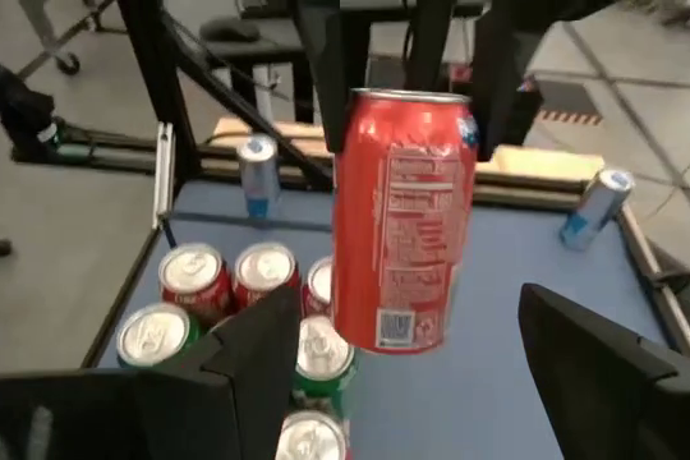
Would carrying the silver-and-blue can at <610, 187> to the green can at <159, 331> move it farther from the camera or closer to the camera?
closer

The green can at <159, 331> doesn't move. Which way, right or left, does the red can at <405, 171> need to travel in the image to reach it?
left

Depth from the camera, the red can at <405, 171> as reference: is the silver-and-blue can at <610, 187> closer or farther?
farther

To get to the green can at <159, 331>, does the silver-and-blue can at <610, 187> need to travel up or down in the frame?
down

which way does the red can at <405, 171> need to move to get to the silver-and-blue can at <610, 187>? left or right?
right

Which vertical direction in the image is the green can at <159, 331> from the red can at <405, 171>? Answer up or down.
down

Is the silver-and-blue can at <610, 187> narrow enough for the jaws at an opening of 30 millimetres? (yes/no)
no

